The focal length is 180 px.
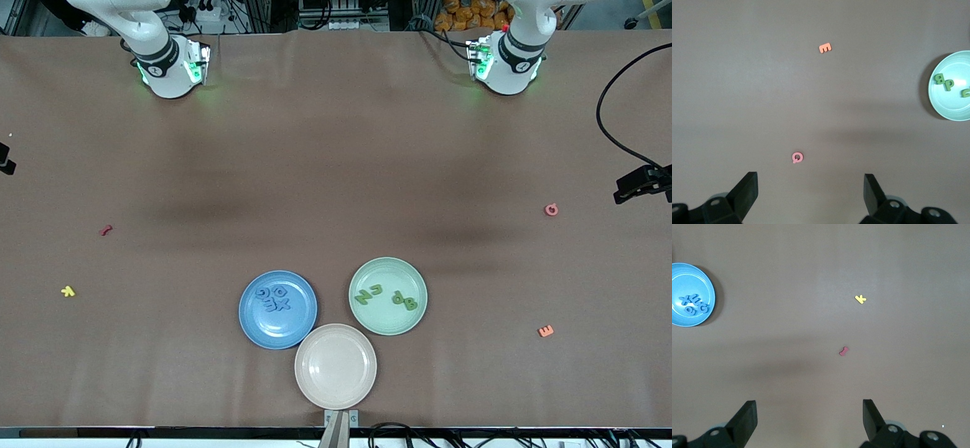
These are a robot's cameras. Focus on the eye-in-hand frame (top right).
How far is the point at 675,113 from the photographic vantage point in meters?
0.534

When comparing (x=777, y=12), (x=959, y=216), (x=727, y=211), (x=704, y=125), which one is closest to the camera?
(x=727, y=211)

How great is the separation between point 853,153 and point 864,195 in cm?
41.9

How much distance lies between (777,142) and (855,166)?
25.3 cm

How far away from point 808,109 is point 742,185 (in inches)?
16.35

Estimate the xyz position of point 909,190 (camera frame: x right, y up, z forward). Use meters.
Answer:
(0.282, -0.247, 0.578)

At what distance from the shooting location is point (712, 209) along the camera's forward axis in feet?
0.327

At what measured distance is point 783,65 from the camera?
20.41 inches

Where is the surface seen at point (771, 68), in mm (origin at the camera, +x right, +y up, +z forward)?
(-146, 131, 519)

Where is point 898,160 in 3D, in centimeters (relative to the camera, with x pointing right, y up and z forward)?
(23.9, -14.5, 56.3)

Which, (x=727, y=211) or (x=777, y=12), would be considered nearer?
(x=727, y=211)

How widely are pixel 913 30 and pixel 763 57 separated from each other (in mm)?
433

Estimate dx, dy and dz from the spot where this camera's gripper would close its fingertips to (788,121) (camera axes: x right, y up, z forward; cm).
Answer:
(-9.2, 4.1, 37.8)

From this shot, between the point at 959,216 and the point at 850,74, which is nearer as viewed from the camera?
the point at 850,74

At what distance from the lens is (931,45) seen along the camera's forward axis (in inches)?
20.29

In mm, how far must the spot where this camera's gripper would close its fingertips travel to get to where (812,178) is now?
428

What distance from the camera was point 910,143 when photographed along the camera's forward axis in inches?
21.90

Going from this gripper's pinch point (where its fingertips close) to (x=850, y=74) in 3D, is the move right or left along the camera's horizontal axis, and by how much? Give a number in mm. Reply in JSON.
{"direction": "right", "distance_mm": 92}

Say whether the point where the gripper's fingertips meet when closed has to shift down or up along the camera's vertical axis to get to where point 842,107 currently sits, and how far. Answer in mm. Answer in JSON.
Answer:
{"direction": "up", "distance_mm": 81}

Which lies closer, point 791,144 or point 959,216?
point 791,144

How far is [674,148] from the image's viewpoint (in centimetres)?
55.0

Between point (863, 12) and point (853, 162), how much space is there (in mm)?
439

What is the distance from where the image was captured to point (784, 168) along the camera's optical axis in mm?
563

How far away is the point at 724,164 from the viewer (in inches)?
22.00

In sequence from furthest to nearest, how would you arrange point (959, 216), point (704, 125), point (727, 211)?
point (959, 216) → point (704, 125) → point (727, 211)

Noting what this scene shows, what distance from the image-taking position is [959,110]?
535 mm

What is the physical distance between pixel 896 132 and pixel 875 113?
0.089 meters
